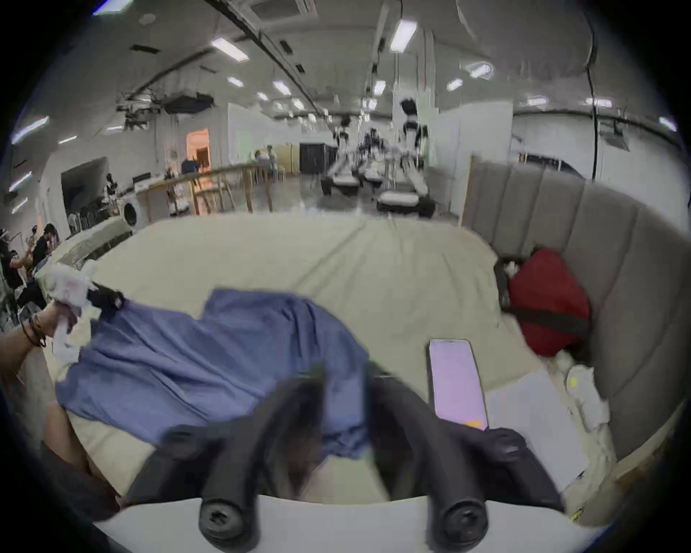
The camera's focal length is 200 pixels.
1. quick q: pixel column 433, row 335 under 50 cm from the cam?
Yes
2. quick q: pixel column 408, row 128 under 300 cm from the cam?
Yes
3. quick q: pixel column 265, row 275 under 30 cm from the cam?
No
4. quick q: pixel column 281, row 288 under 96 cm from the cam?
Yes
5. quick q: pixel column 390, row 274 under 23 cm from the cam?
No
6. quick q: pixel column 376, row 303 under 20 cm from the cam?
No
